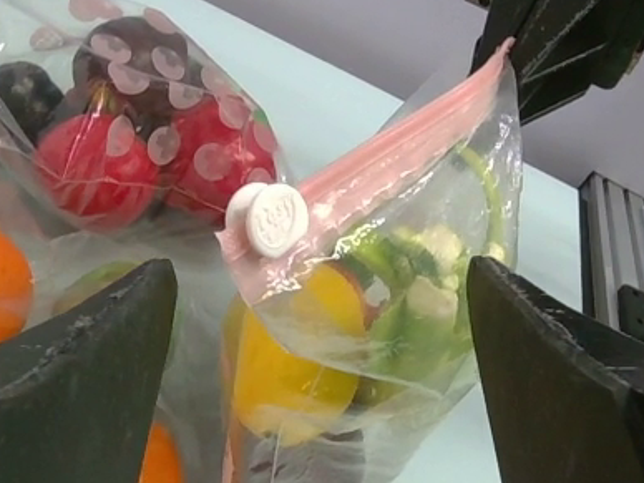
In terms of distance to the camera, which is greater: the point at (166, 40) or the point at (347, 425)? point at (166, 40)
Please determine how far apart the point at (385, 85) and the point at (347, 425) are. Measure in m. 0.676
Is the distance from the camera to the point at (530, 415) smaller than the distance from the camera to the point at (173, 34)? Yes
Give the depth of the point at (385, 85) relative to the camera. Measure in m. 0.828
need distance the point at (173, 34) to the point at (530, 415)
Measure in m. 0.415
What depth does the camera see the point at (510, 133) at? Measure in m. 0.199
